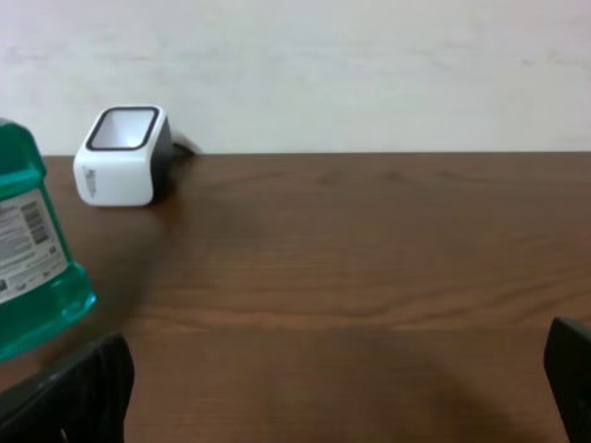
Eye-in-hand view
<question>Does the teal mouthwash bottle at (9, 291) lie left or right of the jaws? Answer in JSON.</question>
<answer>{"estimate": "left"}</answer>
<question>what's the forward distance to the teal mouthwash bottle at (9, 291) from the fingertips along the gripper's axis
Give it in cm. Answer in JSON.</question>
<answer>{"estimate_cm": 10.9}</answer>
